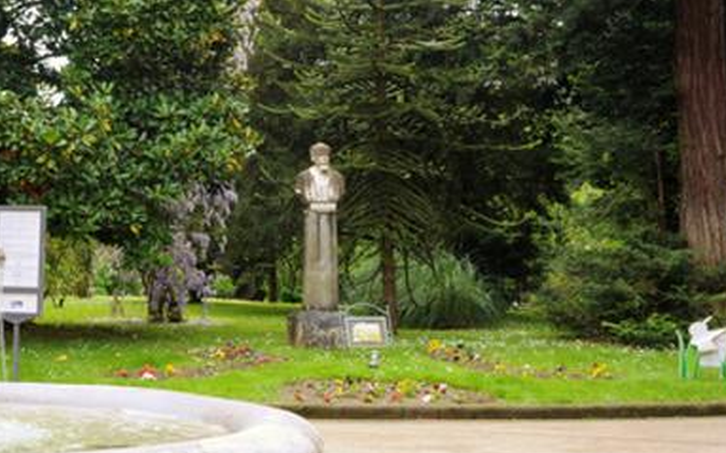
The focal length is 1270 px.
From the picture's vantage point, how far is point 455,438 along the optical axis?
12568mm

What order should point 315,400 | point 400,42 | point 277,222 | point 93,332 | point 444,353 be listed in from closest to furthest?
1. point 315,400
2. point 444,353
3. point 93,332
4. point 400,42
5. point 277,222

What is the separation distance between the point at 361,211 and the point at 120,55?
24.1ft

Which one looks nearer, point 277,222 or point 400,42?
point 400,42

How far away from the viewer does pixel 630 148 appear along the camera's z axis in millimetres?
24399

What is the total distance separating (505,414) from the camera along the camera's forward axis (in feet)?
47.9

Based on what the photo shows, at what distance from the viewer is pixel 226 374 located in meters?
15.9

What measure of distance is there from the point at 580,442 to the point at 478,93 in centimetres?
1628

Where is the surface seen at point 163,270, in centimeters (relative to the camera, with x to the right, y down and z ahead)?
(-423, 93, 2693)

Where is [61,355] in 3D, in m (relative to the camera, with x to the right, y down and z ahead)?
(-4.22, 1.81, 17.74)

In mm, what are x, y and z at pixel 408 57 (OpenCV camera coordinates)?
(914, -3408, 25693)

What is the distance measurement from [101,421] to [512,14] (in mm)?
19812

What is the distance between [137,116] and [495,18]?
10.0 m

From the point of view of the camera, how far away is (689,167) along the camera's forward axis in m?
21.4

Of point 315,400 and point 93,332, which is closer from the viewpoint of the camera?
point 315,400

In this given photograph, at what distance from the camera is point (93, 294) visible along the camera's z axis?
5090cm

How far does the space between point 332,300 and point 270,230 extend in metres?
10.3

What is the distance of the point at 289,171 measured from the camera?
29831 millimetres

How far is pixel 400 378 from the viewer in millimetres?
15580

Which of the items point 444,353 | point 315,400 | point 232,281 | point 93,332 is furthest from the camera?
point 232,281

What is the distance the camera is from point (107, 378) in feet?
52.4

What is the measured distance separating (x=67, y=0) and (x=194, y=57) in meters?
2.50

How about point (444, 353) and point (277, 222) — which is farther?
point (277, 222)
